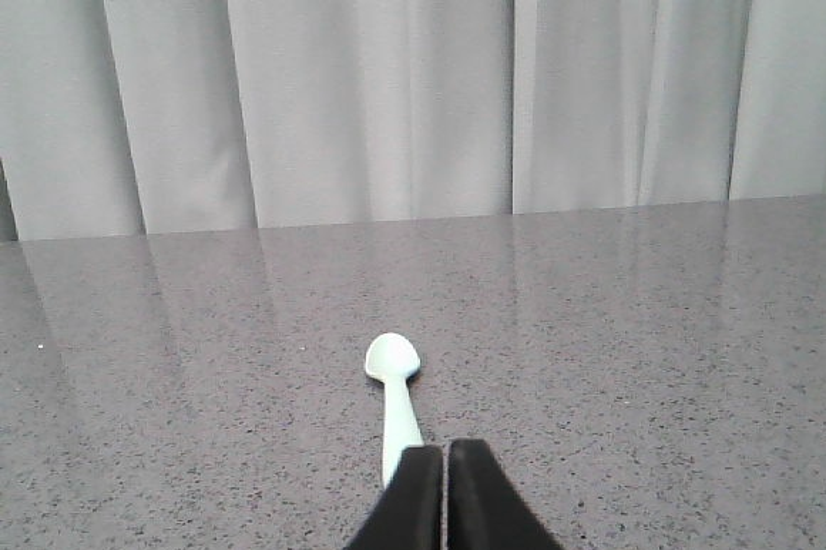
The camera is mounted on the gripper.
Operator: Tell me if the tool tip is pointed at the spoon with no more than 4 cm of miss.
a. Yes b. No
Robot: b. No
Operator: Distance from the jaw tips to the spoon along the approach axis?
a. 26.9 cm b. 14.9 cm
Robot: a. 26.9 cm
